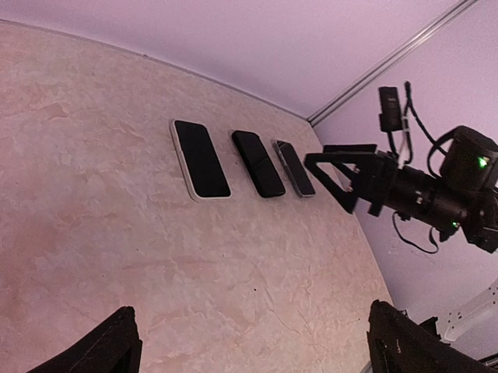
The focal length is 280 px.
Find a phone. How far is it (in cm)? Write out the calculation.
Location: (257, 159)
Opposite edges: (241, 130), (274, 196)
Apparent size = √((274 - 241)² + (196 - 130)²) = 74 px
Real size ≈ 15.2 cm
Distance from the camera = focal length · real size / apparent size = 280 · 15.2 / 74 = 57.5 cm
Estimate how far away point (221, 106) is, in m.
0.577
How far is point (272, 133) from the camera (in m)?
0.678
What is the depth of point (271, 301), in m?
0.388
